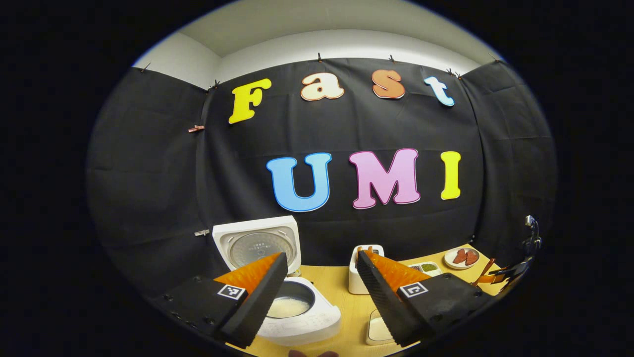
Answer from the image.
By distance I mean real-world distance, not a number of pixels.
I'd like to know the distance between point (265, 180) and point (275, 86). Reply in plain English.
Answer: Measured point to point, point (265, 180) and point (275, 86) are 0.652 m apart.
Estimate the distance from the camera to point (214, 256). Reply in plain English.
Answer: Measured from the camera, point (214, 256) is 0.787 m away.
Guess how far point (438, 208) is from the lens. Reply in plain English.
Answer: The camera sees point (438, 208) at a depth of 0.655 m.
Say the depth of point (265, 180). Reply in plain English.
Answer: The estimated depth of point (265, 180) from the camera is 0.807 m.
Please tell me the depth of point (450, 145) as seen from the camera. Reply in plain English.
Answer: Point (450, 145) is at a depth of 0.633 m.
